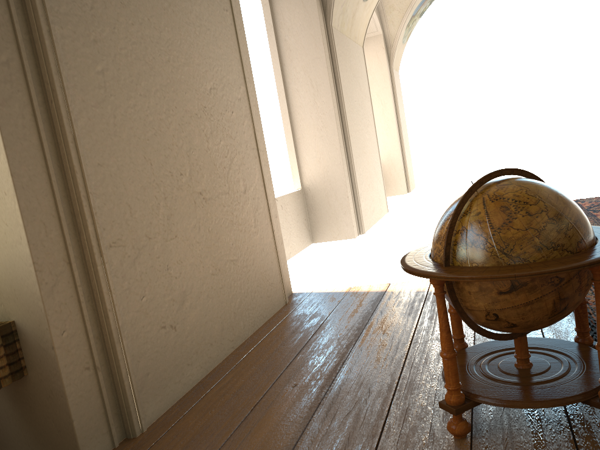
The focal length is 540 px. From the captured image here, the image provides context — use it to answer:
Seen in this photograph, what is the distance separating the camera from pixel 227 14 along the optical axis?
6.10 m

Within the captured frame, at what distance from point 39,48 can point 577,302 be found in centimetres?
354

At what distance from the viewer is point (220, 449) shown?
338 centimetres

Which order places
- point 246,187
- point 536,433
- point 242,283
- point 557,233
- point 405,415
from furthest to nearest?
point 246,187 → point 242,283 → point 405,415 → point 536,433 → point 557,233

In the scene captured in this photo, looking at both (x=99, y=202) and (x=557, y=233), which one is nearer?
(x=557, y=233)

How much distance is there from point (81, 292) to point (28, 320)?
357 mm

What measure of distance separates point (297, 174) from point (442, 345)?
8048 millimetres

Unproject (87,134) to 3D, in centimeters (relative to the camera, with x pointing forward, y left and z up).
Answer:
(369, 145, 62)

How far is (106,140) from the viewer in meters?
3.86

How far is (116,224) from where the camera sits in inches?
151

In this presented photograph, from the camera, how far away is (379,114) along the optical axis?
58.9 feet

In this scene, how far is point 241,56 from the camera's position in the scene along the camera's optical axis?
6295 mm

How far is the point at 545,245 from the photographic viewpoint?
2.74m

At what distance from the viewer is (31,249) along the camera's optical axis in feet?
10.6

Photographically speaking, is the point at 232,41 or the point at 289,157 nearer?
the point at 232,41

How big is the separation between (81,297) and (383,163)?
15451 millimetres

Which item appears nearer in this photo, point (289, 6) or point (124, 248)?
point (124, 248)

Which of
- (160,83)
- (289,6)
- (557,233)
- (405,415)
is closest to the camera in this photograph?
(557,233)

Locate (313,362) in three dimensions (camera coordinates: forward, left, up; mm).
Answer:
(4550, -113, -1169)

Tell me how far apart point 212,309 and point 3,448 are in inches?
76.8

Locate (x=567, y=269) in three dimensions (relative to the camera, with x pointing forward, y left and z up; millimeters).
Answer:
(2550, -1267, -209)

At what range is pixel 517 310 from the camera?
284 cm

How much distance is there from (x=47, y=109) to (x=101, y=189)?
611mm
